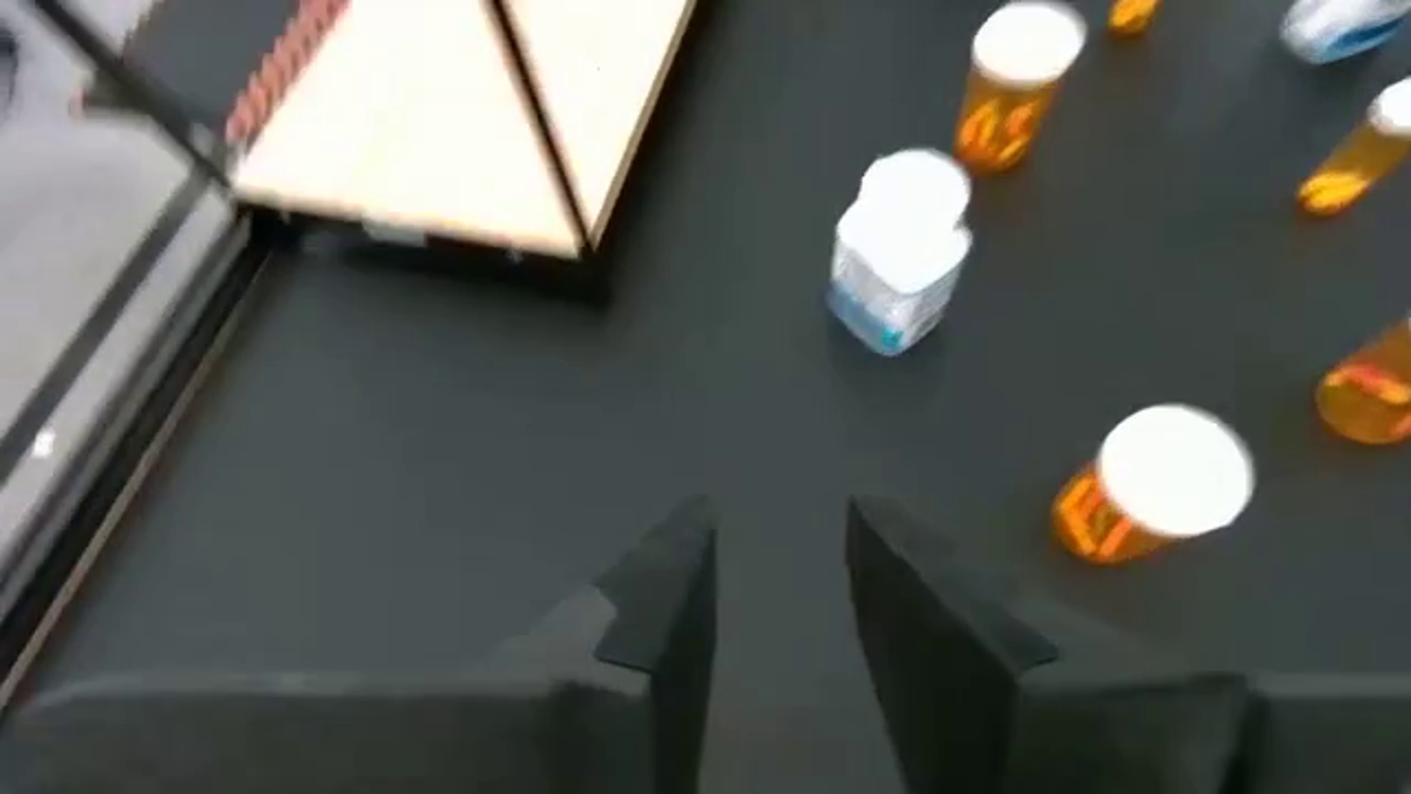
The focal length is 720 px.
Longest side of the white bottle near x=905, y=234 — how long?
1: 90 mm 2: 9 mm 3: 42 mm 4: 19 mm
=> 1
In this image, is the white bottle near x=905, y=234 narrower than 100 mm?
1: No 2: Yes
=> 2
I want to know how far the white bottle near x=905, y=234 is from the camera.
1: 276 mm 2: 798 mm 3: 162 mm 4: 469 mm
=> 1
